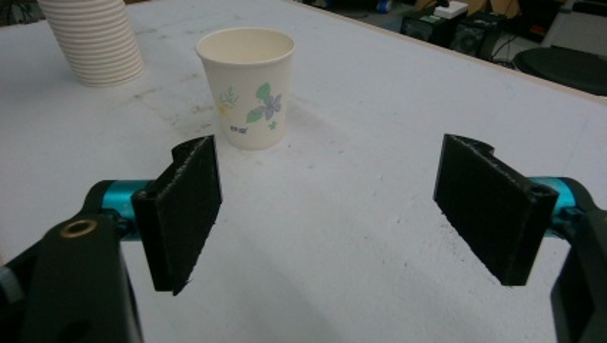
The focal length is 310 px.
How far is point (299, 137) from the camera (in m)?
0.280
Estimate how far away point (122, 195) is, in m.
0.080
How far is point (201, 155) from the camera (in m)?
0.098
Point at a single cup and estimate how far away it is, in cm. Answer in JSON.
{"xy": [248, 86], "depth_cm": 21.9}
